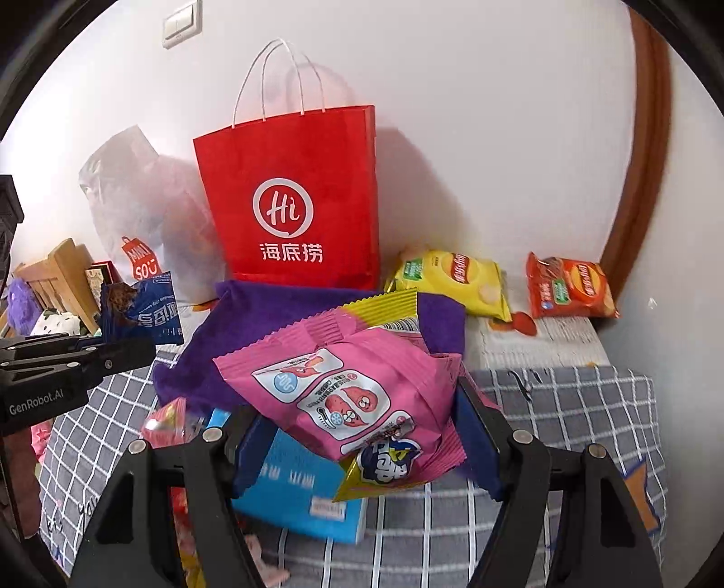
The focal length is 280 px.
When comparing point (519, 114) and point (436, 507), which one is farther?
point (519, 114)

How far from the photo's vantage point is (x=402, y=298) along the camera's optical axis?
0.478ft

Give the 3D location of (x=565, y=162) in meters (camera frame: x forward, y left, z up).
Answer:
(0.325, -0.325, 0.240)

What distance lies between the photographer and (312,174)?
29.0 centimetres

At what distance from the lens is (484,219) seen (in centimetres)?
42.0

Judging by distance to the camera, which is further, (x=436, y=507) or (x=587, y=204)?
(x=587, y=204)

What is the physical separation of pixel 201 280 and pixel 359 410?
42.2 centimetres

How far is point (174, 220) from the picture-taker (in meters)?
0.33

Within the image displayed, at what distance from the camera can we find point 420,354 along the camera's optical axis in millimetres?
102

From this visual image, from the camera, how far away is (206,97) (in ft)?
1.00

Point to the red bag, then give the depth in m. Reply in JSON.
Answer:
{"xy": [294, 204], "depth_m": 0.320}

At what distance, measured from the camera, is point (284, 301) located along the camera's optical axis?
0.40 m

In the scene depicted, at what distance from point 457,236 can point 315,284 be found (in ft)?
0.82

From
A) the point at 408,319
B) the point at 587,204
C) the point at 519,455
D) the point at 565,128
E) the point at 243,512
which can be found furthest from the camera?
the point at 587,204

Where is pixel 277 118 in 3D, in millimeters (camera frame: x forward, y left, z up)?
(246, 100, 211)

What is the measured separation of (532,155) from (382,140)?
23.9 centimetres

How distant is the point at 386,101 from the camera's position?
317 millimetres

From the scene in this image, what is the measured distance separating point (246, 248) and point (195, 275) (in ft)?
0.36
